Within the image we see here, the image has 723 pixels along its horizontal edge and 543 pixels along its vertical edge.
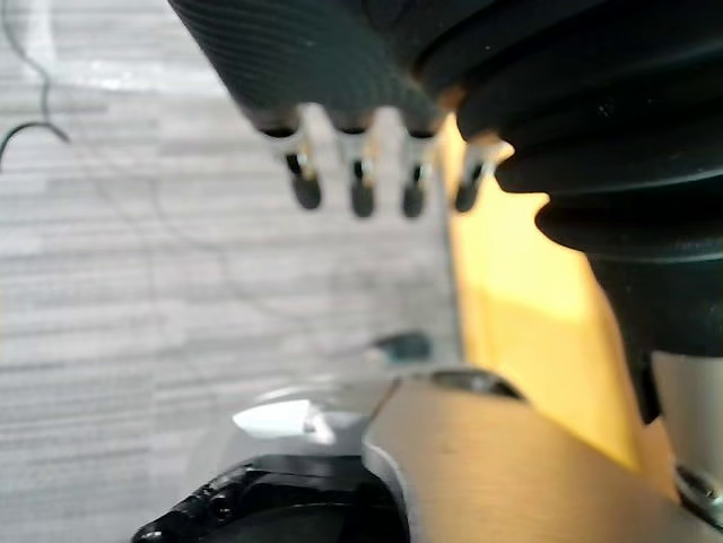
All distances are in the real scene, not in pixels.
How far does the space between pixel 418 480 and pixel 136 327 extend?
1.915ft

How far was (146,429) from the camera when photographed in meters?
0.499

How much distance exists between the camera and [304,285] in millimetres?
567

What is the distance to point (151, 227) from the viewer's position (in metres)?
0.553

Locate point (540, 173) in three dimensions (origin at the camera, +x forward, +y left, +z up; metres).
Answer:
(0.061, -0.030, 0.020)

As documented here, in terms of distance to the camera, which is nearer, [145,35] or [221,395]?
[221,395]

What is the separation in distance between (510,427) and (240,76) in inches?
4.76

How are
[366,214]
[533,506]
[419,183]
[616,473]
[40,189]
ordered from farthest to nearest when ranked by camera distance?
[40,189] → [366,214] → [419,183] → [616,473] → [533,506]

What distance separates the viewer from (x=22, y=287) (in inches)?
20.08

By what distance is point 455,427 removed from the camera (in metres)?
0.100

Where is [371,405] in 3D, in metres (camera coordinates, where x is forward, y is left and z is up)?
(0.141, 0.000, -0.051)

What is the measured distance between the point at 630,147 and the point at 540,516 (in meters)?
0.073

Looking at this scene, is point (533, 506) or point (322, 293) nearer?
point (533, 506)

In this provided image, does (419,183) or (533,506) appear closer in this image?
(533,506)

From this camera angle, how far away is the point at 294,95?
87mm

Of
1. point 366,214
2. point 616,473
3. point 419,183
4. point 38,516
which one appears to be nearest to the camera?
point 616,473

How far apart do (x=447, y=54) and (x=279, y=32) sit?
0.033 m

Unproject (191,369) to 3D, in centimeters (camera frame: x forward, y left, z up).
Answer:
(52.3, 27.7, -13.1)

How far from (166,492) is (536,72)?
25.02 inches

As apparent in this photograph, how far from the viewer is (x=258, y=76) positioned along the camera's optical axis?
80 mm

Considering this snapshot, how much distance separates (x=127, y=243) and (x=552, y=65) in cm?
64.8

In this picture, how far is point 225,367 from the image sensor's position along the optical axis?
0.530 metres

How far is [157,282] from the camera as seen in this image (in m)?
0.539
